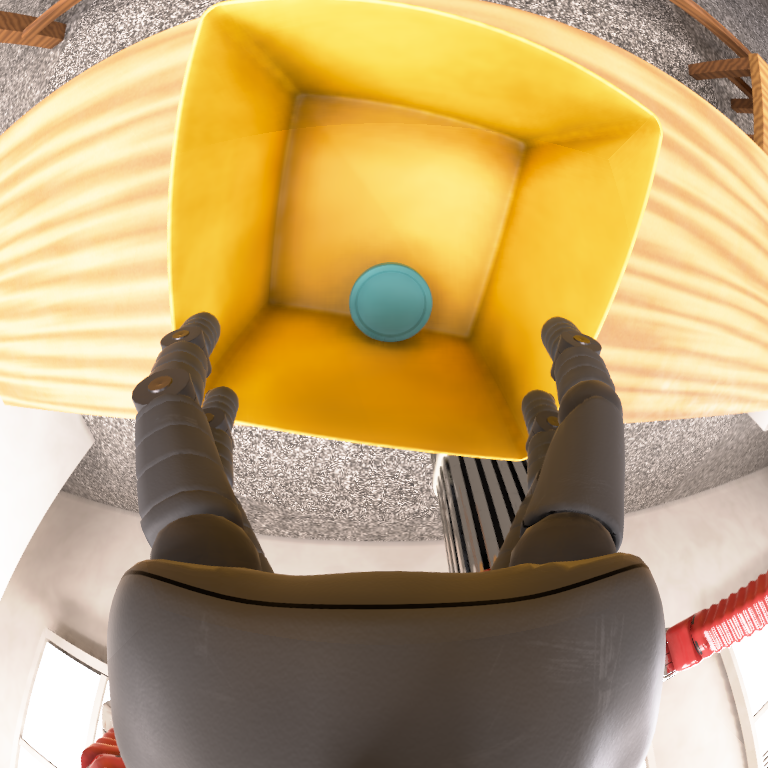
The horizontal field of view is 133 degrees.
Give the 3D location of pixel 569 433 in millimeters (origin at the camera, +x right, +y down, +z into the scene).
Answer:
(40, 11, 63)

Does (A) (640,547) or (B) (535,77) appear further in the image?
(A) (640,547)

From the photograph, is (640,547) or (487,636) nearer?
(487,636)

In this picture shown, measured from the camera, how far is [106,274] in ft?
0.94

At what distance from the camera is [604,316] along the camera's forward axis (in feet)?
0.47

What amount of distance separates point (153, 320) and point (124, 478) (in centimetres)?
227.0

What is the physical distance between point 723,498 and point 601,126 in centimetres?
413.4

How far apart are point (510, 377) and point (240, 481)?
6.033 ft

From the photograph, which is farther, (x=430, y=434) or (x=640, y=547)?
(x=640, y=547)

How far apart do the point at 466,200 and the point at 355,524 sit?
2001 millimetres

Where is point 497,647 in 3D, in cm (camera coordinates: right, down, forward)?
(1.1, 2.6, 2.4)

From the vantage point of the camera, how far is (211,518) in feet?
0.15

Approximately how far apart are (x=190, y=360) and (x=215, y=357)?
0.432 feet

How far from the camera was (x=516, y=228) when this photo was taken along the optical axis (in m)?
0.25

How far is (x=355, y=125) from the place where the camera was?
0.23 meters

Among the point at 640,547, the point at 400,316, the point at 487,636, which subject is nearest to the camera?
the point at 487,636

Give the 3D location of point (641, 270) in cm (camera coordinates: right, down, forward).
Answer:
(30.7, -13.5, 29.6)

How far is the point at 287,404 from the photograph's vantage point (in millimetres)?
199

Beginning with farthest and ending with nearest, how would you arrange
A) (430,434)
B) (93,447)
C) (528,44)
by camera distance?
(93,447)
(430,434)
(528,44)

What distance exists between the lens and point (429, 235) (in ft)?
0.94

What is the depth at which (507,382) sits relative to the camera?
0.25 m

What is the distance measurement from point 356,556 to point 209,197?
2.20 metres

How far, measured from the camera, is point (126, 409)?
0.40 meters
